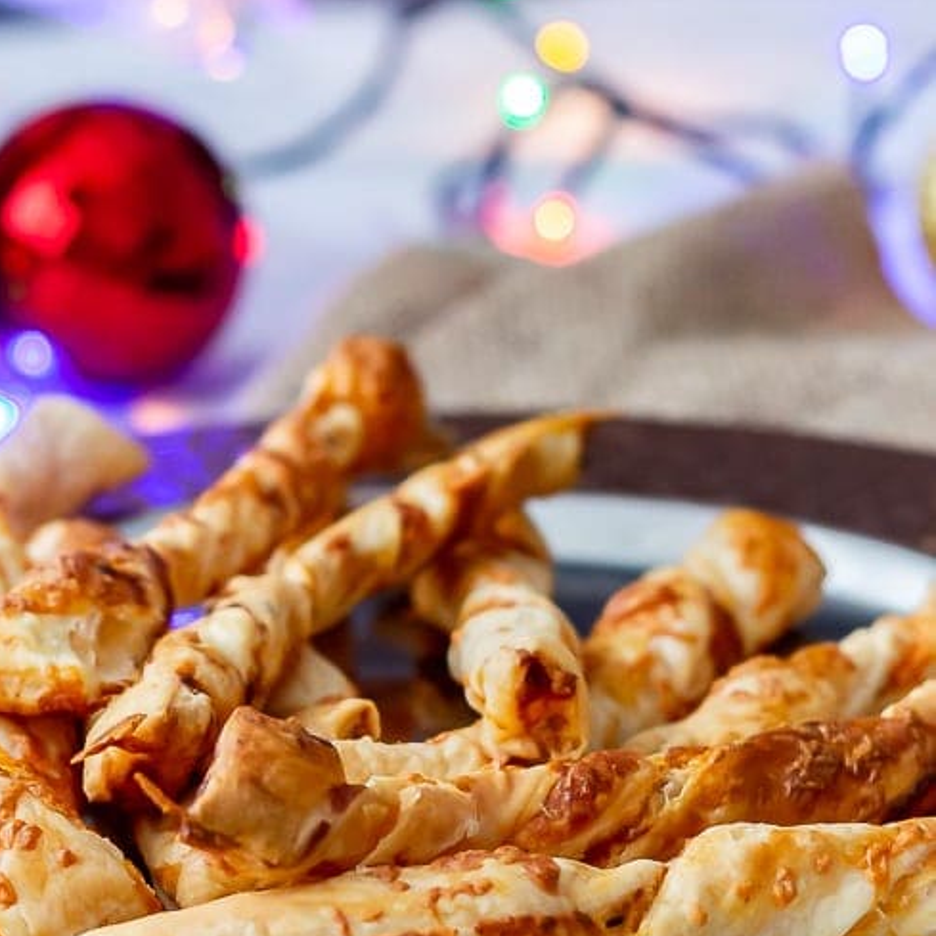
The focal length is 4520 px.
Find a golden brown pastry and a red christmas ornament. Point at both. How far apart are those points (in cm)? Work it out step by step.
Golden brown pastry: at (309, 603), depth ≈ 79.6 cm
Red christmas ornament: at (106, 240), depth ≈ 99.7 cm
Offset in the image plane ≈ 9.0 cm
Depth offset = 99.7 − 79.6 = 20.1 cm
Total distance = √(offset in the image plane² + depth offset²) = √(9.0² + 20.1²) = 22.0 cm
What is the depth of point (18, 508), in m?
0.84
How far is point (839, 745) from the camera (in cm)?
73.3
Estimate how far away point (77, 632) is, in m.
0.74
